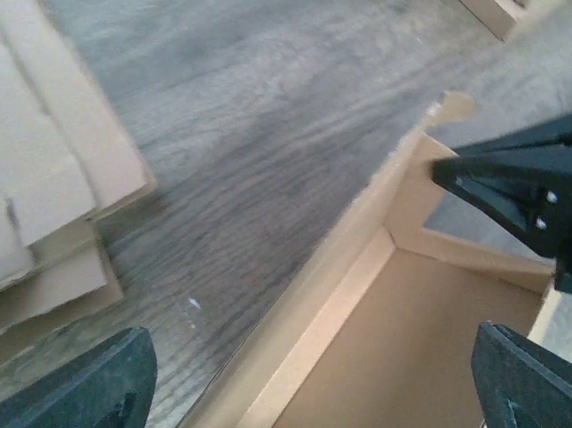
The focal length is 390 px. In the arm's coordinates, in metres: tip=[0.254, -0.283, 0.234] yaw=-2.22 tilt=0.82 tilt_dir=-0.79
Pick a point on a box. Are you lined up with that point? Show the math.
Box: at (358, 357)
Where the gripper would land, going straight down: (269, 358)
Gap right in the picture ≈ 0.061 m
Gap up in the picture ≈ 0.000 m
Picture right, in the arm's axes = (cos(yaw), sin(yaw)) = (cos(-2.22), sin(-2.22)) = (-0.605, -0.797)
Picture up, in the arm's axes = (-sin(yaw), cos(yaw)) = (0.797, -0.605)
Move = gap right · picture right + gap up · picture up = 0.061 · (-0.605, -0.797) + 0.000 · (0.797, -0.605) = (-0.037, -0.049) m
Goal = tip + move = (0.254, -0.283) + (-0.037, -0.049) = (0.217, -0.332) m
Length of the move = √((-0.037)² + (-0.049)²) = 0.061 m
Lined up (within 0.02 m)? 0.061 ≥ 0.02, so no
